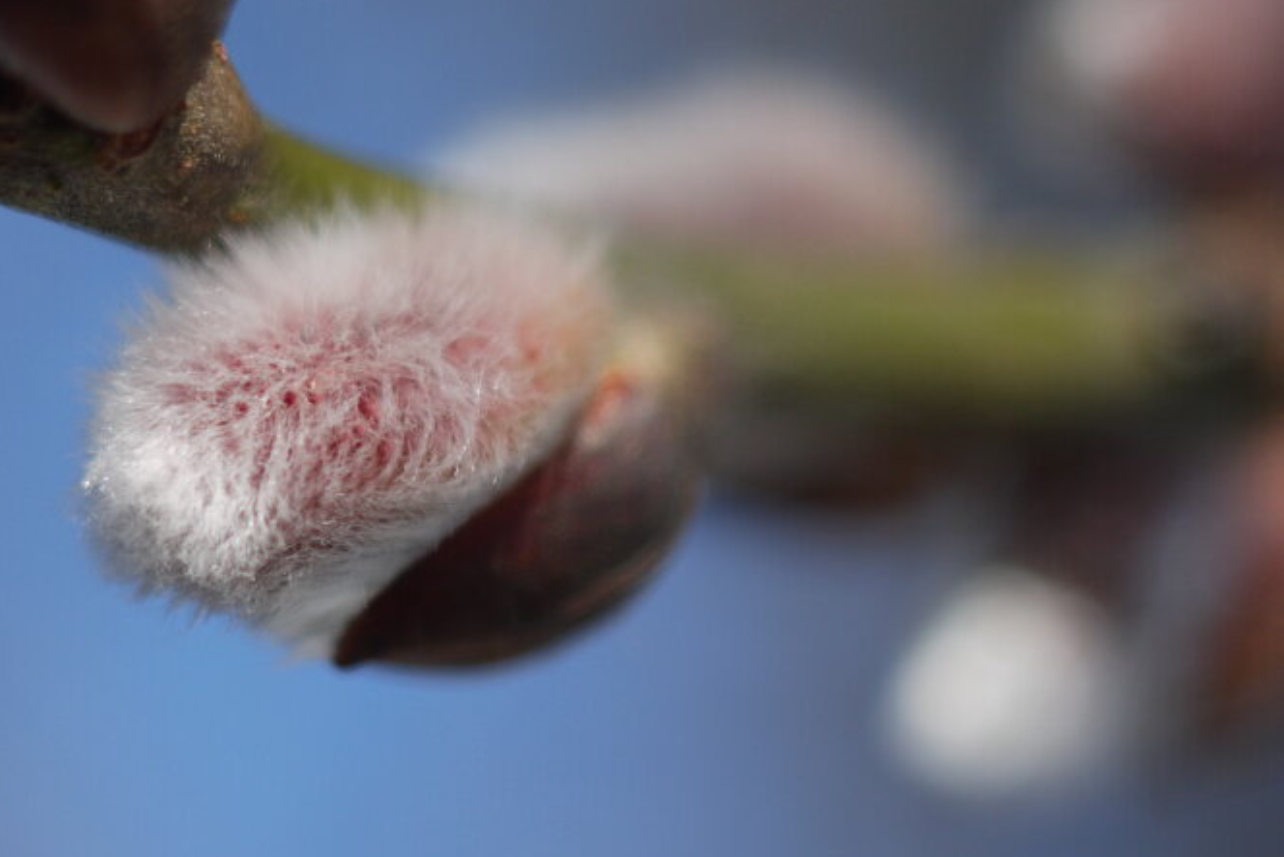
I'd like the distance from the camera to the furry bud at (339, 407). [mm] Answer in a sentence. The estimated depth of the furry bud at (339, 407) from the camera is 50 millimetres.
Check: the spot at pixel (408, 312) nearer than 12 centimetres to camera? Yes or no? yes
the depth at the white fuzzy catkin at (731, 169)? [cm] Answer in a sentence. The distance between the lens and the white fuzzy catkin at (731, 169) is 7.9 centimetres.
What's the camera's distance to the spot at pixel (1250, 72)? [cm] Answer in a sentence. From where the picture was taken, the spot at pixel (1250, 72) is about 8.1 centimetres away.
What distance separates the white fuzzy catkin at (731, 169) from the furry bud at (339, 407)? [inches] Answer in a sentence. Measured in 3D, the distance from the white fuzzy catkin at (731, 169) to the furry bud at (339, 407) is 1.2 inches.
